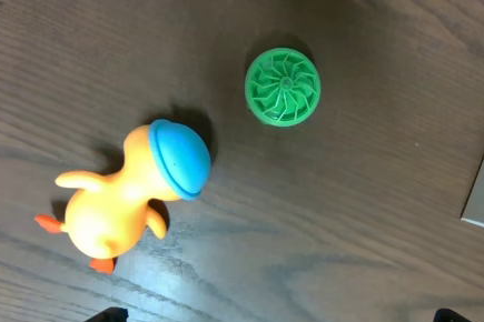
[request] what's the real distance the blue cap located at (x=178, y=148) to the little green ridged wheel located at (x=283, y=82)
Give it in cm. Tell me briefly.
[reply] I get 8.1 centimeters.
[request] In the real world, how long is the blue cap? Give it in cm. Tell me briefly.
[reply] It's about 5.0 centimeters long.
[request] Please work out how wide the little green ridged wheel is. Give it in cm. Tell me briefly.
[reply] My estimate is 5.0 centimeters.
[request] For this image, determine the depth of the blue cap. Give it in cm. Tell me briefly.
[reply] The depth is 21.6 centimeters.
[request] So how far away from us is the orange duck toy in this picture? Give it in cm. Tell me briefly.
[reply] Looks like 21.3 centimeters.
